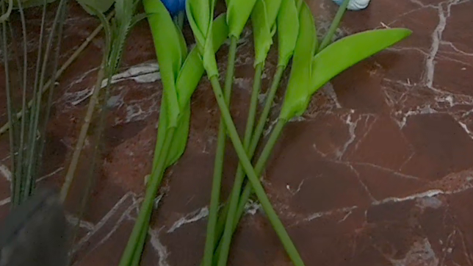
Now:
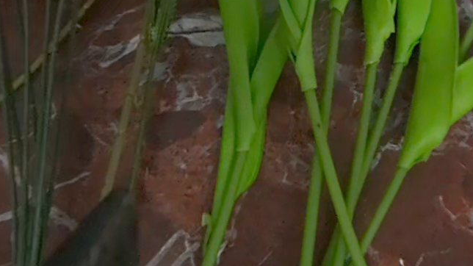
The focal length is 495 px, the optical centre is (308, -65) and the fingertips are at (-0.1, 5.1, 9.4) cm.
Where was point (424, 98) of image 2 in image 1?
[293, 80]
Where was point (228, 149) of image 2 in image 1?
[161, 131]
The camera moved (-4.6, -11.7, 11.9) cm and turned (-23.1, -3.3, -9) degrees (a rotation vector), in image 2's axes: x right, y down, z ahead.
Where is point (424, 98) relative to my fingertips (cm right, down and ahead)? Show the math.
Match in image 1: (293, 80)
Lens distortion: small
Without the rotation = (293, 80) rotated by (23.1, 3.3, 9) degrees = (316, -125)
Shift in y = -125 − 98 = -223 px
Pixels from centre = -125 − (-65) = -60 px
Depth = (focal length × move down − pixels from centre × move ahead) ÷ shift = (495 × (-11.7) − (-60) × 11.9) ÷ (-223) = (-5791.5 − (-714)) ÷ (-223) = -5077.5 ÷ (-223) = 22.8 cm
Right of the camera ≈ 5.3 cm
Down from the camera ≈ 7.0 cm
Offset = (right, down, depth) − fingertips = (5.3, 7.0, 22.8) − (-0.1, 5.1, 9.4) = (5.4, 1.9, 13.4) cm
Between the fingers? no
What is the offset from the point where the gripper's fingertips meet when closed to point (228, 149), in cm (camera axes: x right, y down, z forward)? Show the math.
Match in image 1: (161, 131)
Lens distortion: small
Without the rotation = (161, 131) rotated by (23.1, 3.3, 9) degrees = (188, -99)
Shift in y = -99 − 149 = -248 px
Pixels from centre = -99 − (-65) = -34 px
Depth = (focal length × move down − pixels from centre × move ahead) ÷ shift = (495 × (-11.7) − (-34) × 11.9) ÷ (-248) = (-5791.5 − (-404.6)) ÷ (-248) = -5386.9 ÷ (-248) = 21.7 cm
Right of the camera ≈ -3.5 cm
Down from the camera ≈ 8.8 cm
Offset = (right, down, depth) − fingertips = (-3.5, 8.8, 21.7) − (-0.1, 5.1, 9.4) = (-3.4, 3.7, 12.3) cm
Between the fingers? no
